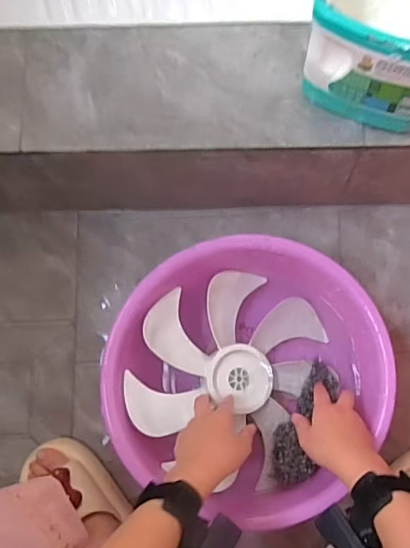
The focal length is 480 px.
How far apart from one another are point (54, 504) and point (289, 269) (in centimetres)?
40.5

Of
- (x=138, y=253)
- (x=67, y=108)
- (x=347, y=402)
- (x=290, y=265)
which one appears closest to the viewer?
(x=347, y=402)

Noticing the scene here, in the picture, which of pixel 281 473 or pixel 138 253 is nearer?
pixel 281 473

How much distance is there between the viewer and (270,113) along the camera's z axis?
0.581 m

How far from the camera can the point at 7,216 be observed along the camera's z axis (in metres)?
0.758

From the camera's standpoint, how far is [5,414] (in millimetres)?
713

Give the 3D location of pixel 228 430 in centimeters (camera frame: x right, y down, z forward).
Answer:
(2.7, 17.3, 52.1)

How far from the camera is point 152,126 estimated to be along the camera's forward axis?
0.588 meters

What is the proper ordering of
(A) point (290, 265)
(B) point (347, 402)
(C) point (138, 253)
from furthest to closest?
(C) point (138, 253)
(A) point (290, 265)
(B) point (347, 402)

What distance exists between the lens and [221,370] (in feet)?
2.059

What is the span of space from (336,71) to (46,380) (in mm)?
552

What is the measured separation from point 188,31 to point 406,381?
1.781 feet

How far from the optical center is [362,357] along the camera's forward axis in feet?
1.961

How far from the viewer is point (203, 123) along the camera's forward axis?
1.905ft

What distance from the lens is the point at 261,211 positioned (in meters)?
0.729

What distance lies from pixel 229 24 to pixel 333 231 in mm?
304

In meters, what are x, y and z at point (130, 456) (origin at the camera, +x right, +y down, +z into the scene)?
(-0.086, 0.216, 0.567)

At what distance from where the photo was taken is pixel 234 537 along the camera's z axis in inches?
16.60

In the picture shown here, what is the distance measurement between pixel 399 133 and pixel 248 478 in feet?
1.512

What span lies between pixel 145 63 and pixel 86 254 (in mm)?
283

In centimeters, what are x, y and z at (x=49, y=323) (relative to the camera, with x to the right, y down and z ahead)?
(-22.3, 7.6, 73.6)

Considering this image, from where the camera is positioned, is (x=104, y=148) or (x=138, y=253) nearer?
(x=104, y=148)
